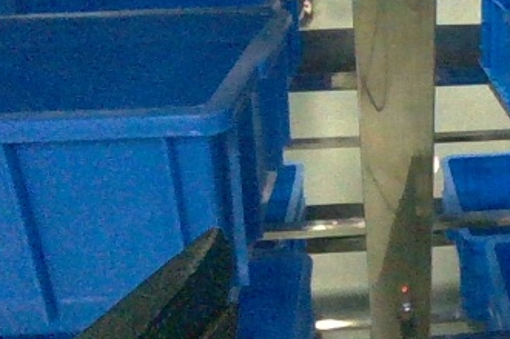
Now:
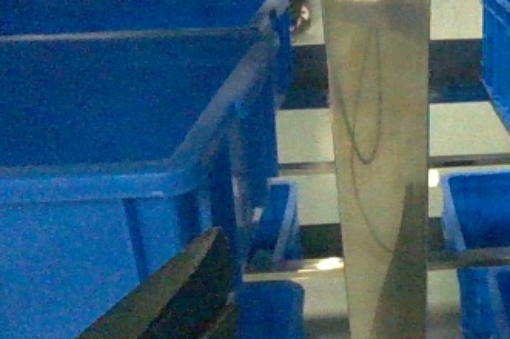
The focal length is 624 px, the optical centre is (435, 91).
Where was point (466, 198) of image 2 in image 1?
[465, 179]
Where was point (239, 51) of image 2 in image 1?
[255, 27]
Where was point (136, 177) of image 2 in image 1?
[177, 118]
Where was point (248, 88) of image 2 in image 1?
[267, 54]
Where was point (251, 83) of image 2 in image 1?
[270, 50]
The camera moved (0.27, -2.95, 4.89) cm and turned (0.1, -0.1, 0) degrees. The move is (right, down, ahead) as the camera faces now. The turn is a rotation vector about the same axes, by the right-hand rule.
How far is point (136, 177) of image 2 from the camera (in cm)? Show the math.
Match in image 1: (177, 118)
Lens distortion: small
Corrected for the turn = (177, 118) rotated by (-0.1, 0.1, 0) degrees = (178, 119)
Disparity in y = 119 - 177 = -58 px
Pixels from centre = 119 - 91 = 28 px
Depth = (focal length * move down - pixels from centre * move ahead) / disparity = (624 * (-2.95) - 28 * 4.89) / (-58) = (-1840.8 - 136.92) / (-58) = -1977.72 / (-58) = 34.1 cm
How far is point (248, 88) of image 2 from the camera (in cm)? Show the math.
Match in image 1: (267, 54)
Lens distortion: small
Corrected for the turn = (267, 54) rotated by (-0.1, 0.1, 0) degrees = (268, 55)
Disparity in y = 55 - 88 = -33 px
Pixels from centre = 55 - 91 = -36 px
Depth = (focal length * move down - pixels from centre * move ahead) / disparity = (624 * (-2.95) - (-36) * 4.89) / (-33) = (-1840.8 - (-176.04)) / (-33) = -1664.76 / (-33) = 50.4 cm
